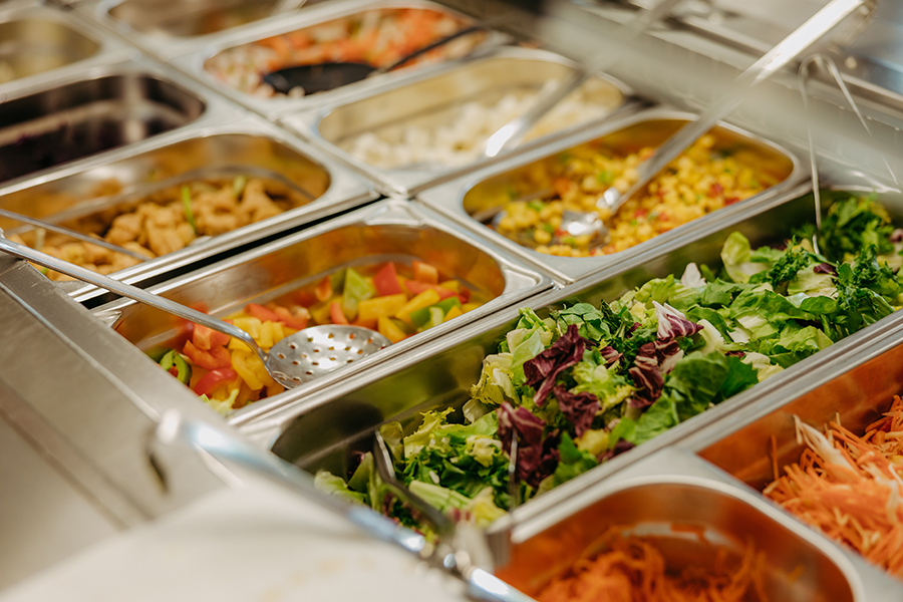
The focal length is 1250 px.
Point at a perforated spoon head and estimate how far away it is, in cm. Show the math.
Location: (320, 352)
Opposite edges: (267, 367), (384, 336)
Size in pixels = √((384 − 267)² + (367 − 336)²) = 121 px
True size ≈ 7.0 cm
Depth = focal length × true size / size in pixels = 1250 × 7.0 / 121 = 72.3 cm
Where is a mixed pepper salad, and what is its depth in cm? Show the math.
Location: (306, 309)
Opposite edges: (171, 372), (460, 282)
Size in pixels = √((460 − 171)² + (372 − 282)²) = 303 px
True size ≈ 18.4 cm
Depth = focal length × true size / size in pixels = 1250 × 18.4 / 303 = 75.9 cm
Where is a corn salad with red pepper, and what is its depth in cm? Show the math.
Location: (642, 211)
Opposite edges: (500, 221), (775, 179)
Size in pixels = √((775 − 500)² + (221 − 179)²) = 278 px
True size ≈ 19.3 cm
Depth = focal length × true size / size in pixels = 1250 × 19.3 / 278 = 86.8 cm
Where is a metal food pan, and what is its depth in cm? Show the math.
Location: (324, 259)
Opposite edges: (99, 315), (549, 279)
Size in pixels = √((549 − 99)² + (315 − 279)²) = 451 px
True size ≈ 28.1 cm
Depth = focal length × true size / size in pixels = 1250 × 28.1 / 451 = 77.9 cm
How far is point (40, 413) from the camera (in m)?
0.608
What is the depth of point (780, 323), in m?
0.698
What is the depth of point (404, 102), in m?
0.993
